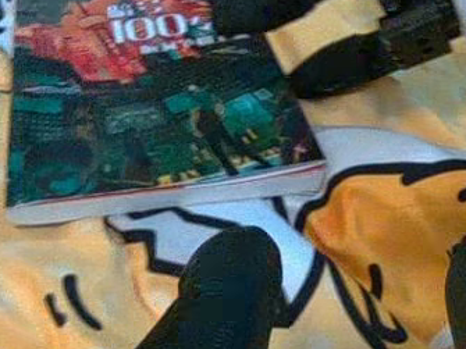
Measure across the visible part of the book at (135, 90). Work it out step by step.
Physical size ≈ 13.5 cm
Edges: (11, 106), (282, 73)
Apparent size = √((282 - 11)² + (106 - 73)²) = 273 px
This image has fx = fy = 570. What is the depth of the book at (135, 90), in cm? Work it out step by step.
Distance from the camera = focal length · physical size / apparent size = 570 · 13.5 / 273 = 28.2 cm
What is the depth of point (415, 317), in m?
0.267
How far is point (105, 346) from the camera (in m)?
0.218
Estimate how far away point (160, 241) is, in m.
0.241
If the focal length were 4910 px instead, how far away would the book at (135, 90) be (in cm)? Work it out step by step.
Distance from the camera = focal length · physical size / apparent size = 4910 · 13.5 / 273 = 242.8 cm
